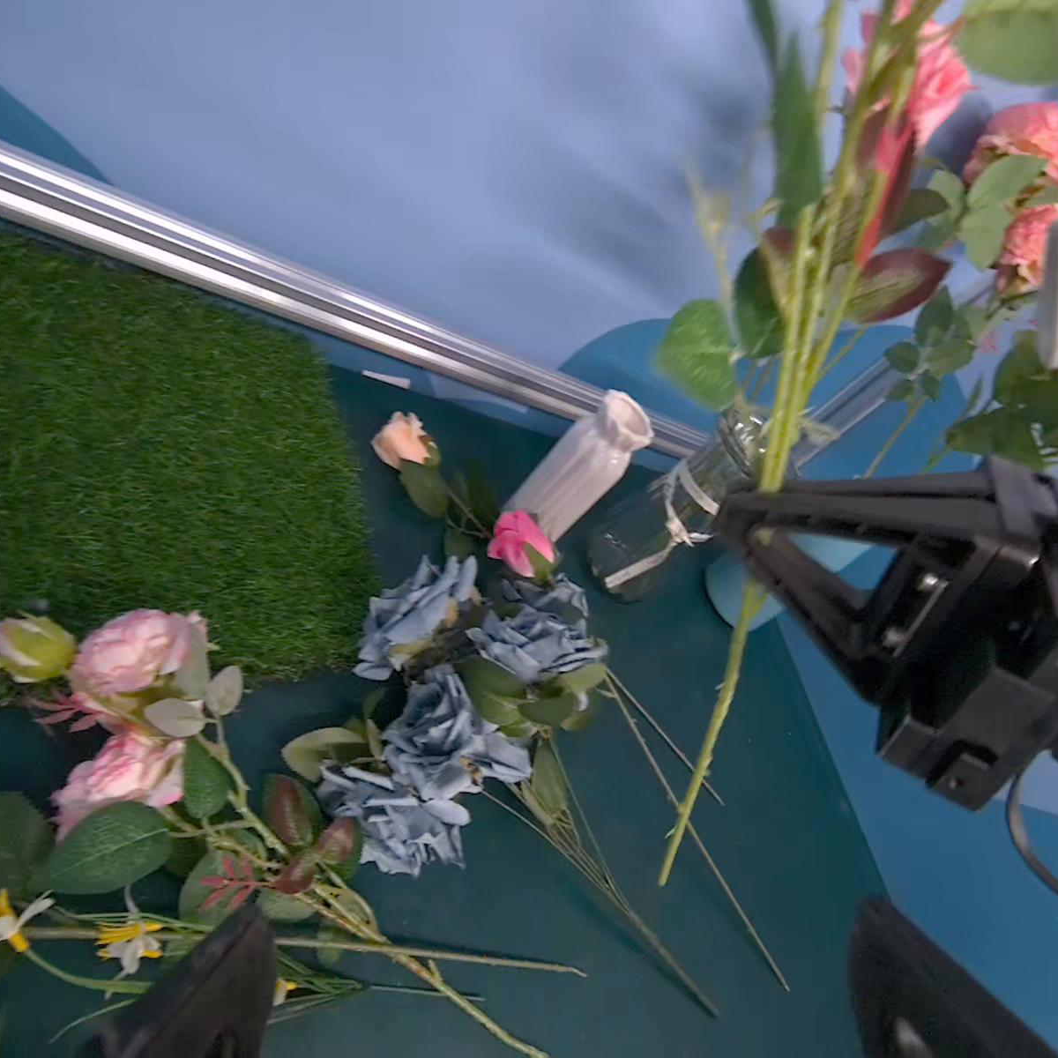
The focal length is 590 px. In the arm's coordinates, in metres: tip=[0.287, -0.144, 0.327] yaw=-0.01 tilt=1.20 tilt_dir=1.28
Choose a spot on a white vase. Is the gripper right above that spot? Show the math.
White vase: pixel (586, 460)
Spot straight below the gripper: (207, 1000)
Gap right in the image ≈ 0.149 m
Gap up in the image ≈ 0.334 m
Image right, in the arm's axes = (cos(yaw), sin(yaw)) = (cos(-0.01), sin(-0.01)) = (1.000, -0.010)
Image up, in the arm's axes = (-sin(yaw), cos(yaw)) = (0.010, 1.000)
Move = gap right × image right + gap up × image up = 0.149 × (1.000, -0.010) + 0.334 × (0.010, 1.000) = (0.152, 0.333) m
New position = tip + move = (0.287, -0.144) + (0.152, 0.333) = (0.439, 0.189) m
Length of the move = √(0.152² + 0.333²) = 0.366 m
Lined up (within 0.02 m)? 0.366 ≥ 0.02, so no
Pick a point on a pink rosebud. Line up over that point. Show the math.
Pink rosebud: pixel (134, 769)
Spot straight below the gripper: (207, 1000)
Gap right in the image ≈ -0.067 m
Gap up in the image ≈ 0.082 m
Image right, in the arm's axes = (cos(yaw), sin(yaw)) = (cos(-0.01), sin(-0.01)) = (1.000, -0.010)
Image up, in the arm's axes = (-sin(yaw), cos(yaw)) = (0.010, 1.000)
Move = gap right × image right + gap up × image up = -0.067 × (1.000, -0.010) + 0.082 × (0.010, 1.000) = (-0.066, 0.083) m
New position = tip + move = (0.287, -0.144) + (-0.066, 0.083) = (0.221, -0.061) m
Length of the move = √((-0.066)² + 0.083²) = 0.106 m
Lined up already (within 0.02 m)? 0.106 ≥ 0.02, so no
